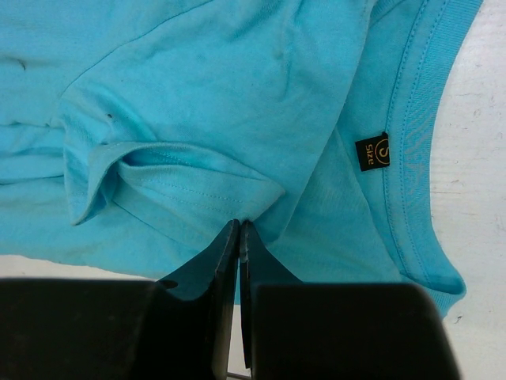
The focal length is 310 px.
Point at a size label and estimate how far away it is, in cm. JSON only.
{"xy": [372, 151], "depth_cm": 15.8}
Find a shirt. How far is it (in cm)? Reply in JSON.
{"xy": [220, 96], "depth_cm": 16.3}
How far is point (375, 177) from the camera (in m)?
0.167
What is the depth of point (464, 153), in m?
0.155
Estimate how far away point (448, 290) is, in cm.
17.6
